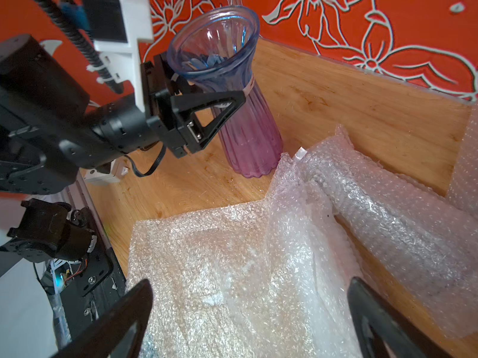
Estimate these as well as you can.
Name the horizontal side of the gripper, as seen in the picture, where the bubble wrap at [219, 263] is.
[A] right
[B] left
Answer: B
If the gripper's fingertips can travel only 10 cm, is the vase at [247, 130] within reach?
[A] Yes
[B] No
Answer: B
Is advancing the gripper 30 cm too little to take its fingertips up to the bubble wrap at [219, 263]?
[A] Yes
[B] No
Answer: B
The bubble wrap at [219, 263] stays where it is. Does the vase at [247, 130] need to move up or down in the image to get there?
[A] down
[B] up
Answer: A
